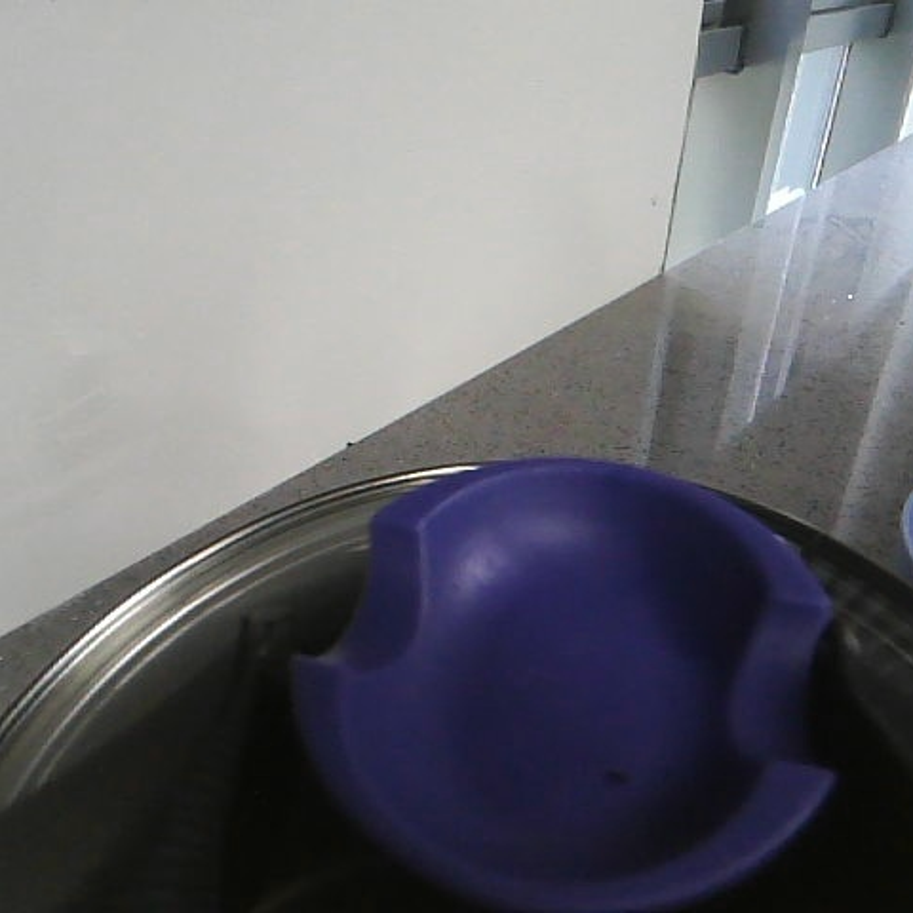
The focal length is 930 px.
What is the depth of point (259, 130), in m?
0.365
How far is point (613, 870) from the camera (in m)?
0.086
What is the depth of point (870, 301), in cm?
71.9
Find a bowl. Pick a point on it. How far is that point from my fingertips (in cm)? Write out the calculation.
Where the fingertips would meet: pixel (541, 685), depth ≈ 11.6 cm
Bowl: pixel (554, 712), depth ≈ 10.0 cm
Forward = object depth - fingertip depth = 10.0 - 11.6 = -1.6 cm
Right of the fingertips ≈ 0.1 cm
Down from the fingertips ≈ -0.2 cm
Total distance = √(forward² + right² + down²) = √((-1.6)² + 0.1² + (-0.2)²) = 1.6 cm
